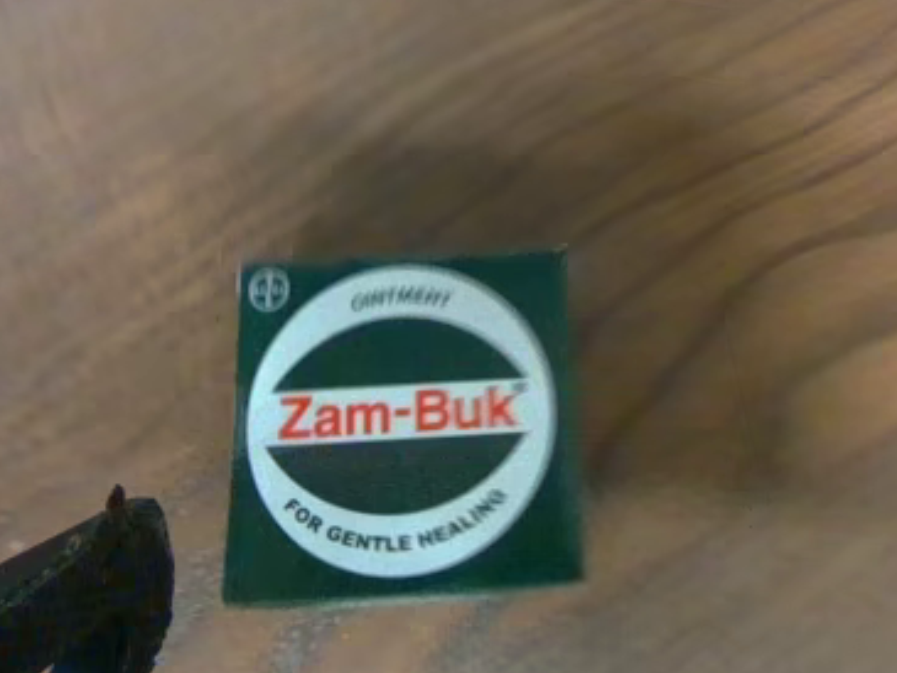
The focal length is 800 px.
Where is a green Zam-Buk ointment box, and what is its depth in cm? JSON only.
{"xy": [406, 416], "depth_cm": 14.5}
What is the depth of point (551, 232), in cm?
18.2
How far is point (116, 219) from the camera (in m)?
0.18
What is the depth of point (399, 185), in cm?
18.6
